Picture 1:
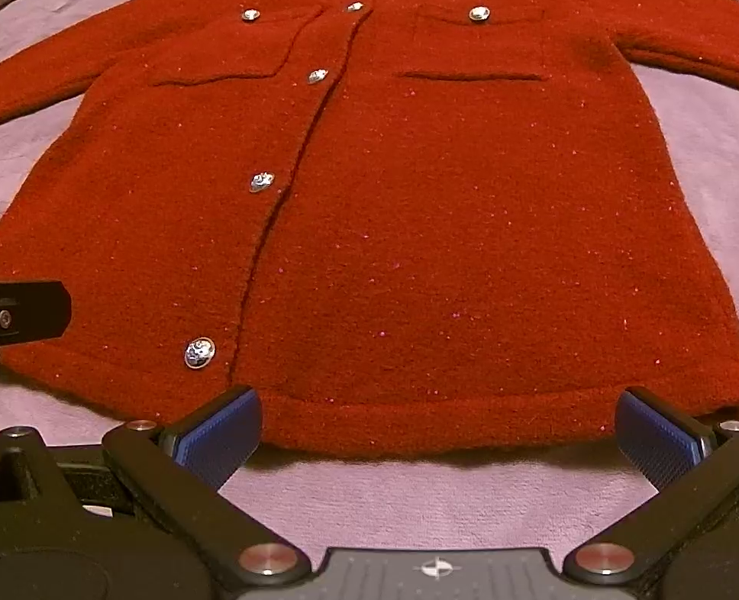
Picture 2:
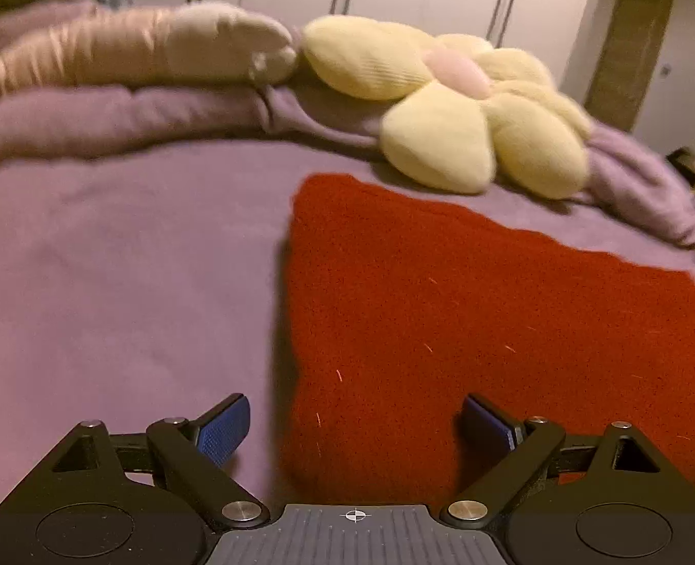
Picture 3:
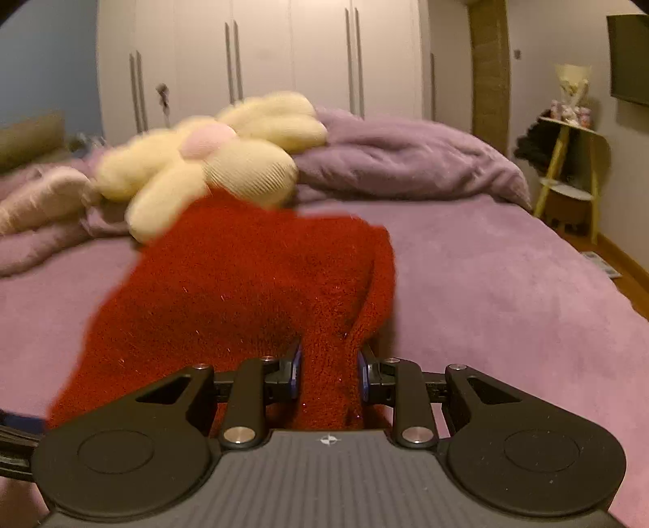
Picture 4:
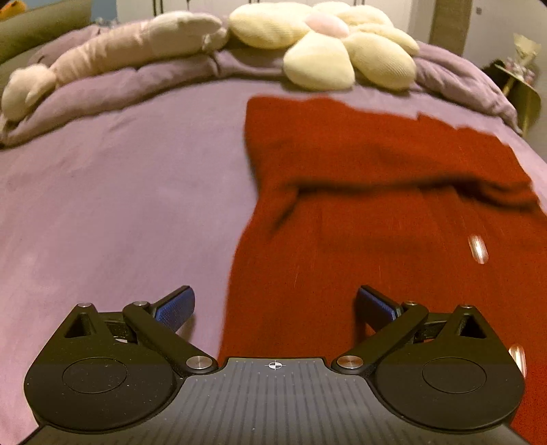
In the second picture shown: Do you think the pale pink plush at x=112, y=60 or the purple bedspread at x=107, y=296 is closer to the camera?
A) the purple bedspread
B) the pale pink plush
A

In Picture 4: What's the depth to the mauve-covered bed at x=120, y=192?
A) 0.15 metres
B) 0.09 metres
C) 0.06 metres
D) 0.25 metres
D

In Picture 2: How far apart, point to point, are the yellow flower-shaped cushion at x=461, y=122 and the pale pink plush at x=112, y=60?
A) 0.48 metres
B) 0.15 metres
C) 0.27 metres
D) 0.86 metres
A

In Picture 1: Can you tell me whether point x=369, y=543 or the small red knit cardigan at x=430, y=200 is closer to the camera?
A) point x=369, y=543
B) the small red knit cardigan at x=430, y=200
A

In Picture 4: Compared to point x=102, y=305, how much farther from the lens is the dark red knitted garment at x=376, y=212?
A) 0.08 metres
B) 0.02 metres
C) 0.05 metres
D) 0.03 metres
C

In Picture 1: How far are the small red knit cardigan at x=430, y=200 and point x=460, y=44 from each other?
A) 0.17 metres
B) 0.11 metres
A

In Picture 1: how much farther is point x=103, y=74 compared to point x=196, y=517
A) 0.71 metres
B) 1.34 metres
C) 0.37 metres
C

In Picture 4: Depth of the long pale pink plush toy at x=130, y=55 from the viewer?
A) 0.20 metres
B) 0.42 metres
B

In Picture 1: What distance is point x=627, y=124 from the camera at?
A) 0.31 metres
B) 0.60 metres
A

